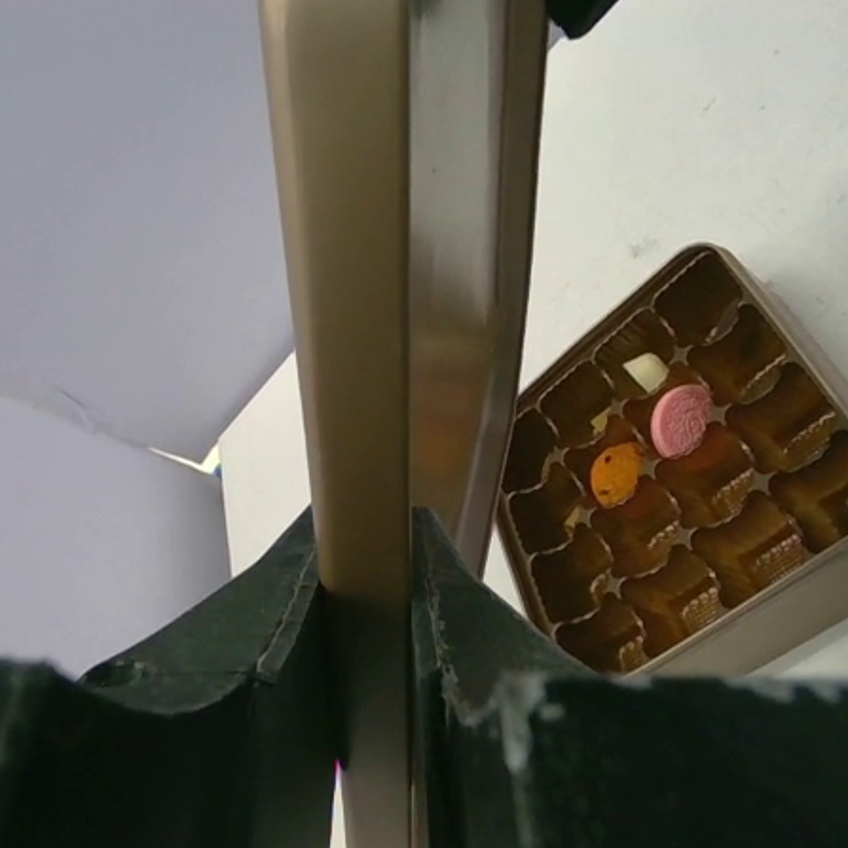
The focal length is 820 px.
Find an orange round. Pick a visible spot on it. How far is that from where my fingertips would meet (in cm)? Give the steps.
Where the fingertips would meet: pixel (376, 519), depth ≈ 14.9 cm
Orange round: pixel (617, 473), depth ≈ 43.5 cm
Forward = object depth - fingertip depth = 43.5 - 14.9 = 28.6 cm
Right of the fingertips ≈ 11.8 cm
Down from the fingertips ≈ 0.8 cm
Straight-line distance = √(forward² + right² + down²) = √(28.6² + 11.8² + 0.8²) = 30.9 cm
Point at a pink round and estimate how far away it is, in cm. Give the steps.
Location: (682, 418)
Edge pixels: (664, 455), (695, 384)
Apparent size = √((695 - 664)² + (455 - 384)²) = 77 px
Physical size ≈ 3.9 cm
Depth = focal length × physical size / apparent size = 820 × 3.9 / 77 = 41.5 cm
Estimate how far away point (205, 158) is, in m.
0.70
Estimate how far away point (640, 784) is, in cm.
3.1
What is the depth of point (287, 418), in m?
0.82
